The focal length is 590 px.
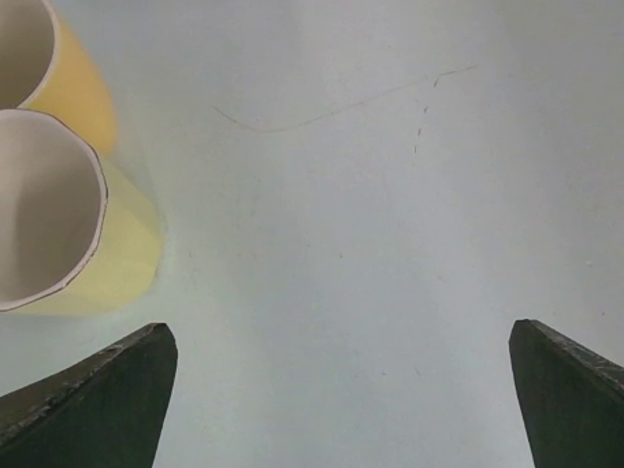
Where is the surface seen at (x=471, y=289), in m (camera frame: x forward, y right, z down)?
(0.338, 0.093, 0.032)

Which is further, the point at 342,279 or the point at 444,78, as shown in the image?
the point at 444,78

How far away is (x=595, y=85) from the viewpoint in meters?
0.361

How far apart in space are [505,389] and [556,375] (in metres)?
0.229

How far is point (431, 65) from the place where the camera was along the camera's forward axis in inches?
14.52

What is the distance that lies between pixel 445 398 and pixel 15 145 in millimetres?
249

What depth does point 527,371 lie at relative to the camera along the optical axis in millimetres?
131

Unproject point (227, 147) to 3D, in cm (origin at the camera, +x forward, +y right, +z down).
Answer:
(36.5, -5.1, -5.3)

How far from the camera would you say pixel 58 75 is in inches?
10.65

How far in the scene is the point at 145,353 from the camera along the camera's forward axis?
0.424ft

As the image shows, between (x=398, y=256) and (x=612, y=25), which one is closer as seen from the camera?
(x=398, y=256)

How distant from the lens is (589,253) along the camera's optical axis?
13.35 inches

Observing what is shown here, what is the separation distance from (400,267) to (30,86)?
9.12 inches

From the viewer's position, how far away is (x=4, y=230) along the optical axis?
0.261 metres

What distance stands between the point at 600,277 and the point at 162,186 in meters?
0.266

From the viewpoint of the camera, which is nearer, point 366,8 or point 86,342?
point 86,342

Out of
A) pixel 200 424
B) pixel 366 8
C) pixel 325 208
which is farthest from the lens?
pixel 366 8

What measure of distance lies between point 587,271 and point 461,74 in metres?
0.143

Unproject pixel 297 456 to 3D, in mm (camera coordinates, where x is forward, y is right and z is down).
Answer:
(324, -8, 124)

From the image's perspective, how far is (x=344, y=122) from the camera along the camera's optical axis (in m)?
0.364

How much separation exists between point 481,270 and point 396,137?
95mm

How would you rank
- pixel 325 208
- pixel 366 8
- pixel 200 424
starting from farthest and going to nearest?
pixel 366 8
pixel 325 208
pixel 200 424

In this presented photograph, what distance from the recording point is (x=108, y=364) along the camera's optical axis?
0.112 meters
